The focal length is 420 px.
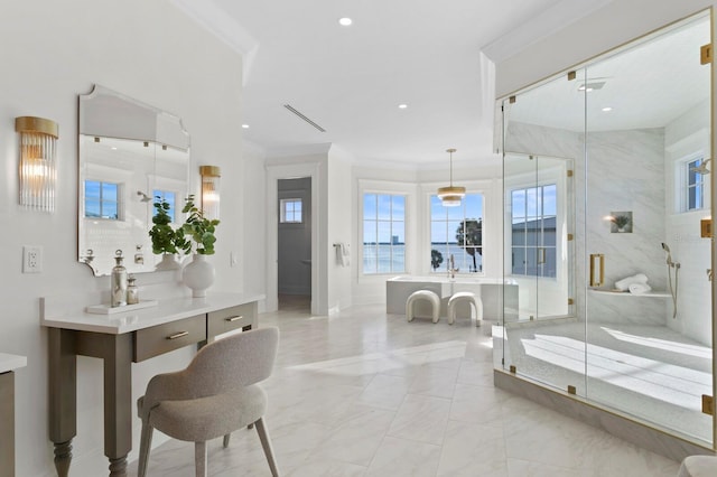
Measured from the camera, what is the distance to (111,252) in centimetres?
220

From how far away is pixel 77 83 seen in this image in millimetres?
2031

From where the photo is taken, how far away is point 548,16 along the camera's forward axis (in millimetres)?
2967

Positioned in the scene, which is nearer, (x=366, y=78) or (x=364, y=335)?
(x=366, y=78)

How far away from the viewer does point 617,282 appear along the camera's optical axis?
2957mm

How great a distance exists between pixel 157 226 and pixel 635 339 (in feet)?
10.3

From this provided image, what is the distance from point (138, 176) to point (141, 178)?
3 cm

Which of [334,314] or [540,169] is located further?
[334,314]

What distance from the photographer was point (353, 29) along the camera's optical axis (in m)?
3.20

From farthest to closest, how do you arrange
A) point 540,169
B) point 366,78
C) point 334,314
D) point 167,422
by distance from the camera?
point 334,314 → point 366,78 → point 540,169 → point 167,422

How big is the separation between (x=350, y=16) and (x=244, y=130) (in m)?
3.28

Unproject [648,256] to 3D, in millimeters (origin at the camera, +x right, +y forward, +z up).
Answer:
(1872, 2734, -119)

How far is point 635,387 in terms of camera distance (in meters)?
2.70

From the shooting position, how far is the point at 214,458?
7.64 ft

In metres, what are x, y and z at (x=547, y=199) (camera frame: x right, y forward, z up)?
(1.53, 3.43, 0.31)

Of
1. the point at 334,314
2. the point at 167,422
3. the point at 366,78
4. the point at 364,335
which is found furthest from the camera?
the point at 334,314

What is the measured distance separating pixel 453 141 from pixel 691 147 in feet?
14.1

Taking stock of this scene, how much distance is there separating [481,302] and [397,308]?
1375mm

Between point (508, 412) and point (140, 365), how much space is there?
238cm

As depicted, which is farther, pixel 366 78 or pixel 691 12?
pixel 366 78

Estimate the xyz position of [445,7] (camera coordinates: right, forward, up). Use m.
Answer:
(0.60, 2.92, 1.60)

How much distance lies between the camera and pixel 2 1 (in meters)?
1.70

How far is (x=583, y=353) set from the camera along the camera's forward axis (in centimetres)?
303
